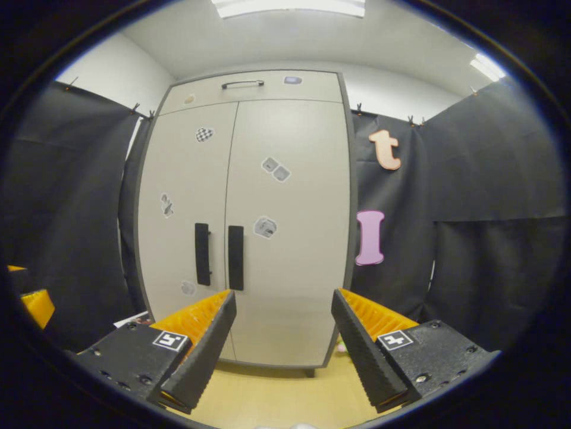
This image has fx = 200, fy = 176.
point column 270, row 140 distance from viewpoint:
38.7 cm
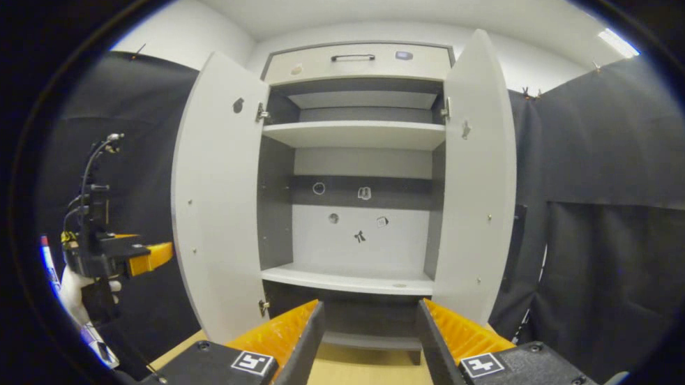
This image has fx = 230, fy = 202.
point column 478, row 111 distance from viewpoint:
29.0 cm
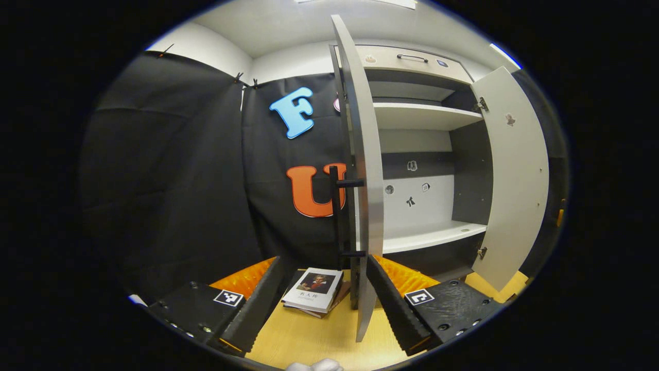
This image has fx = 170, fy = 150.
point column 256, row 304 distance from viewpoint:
6.9 cm
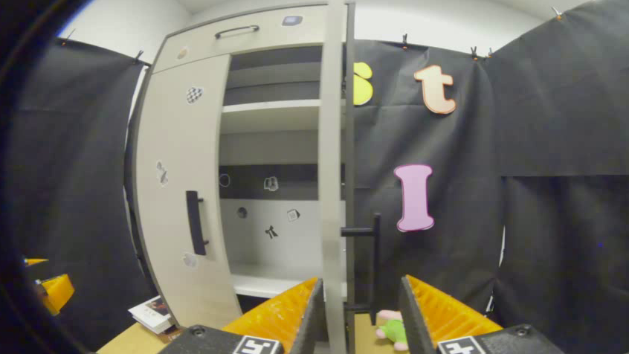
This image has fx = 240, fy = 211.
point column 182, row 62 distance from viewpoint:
47.6 cm
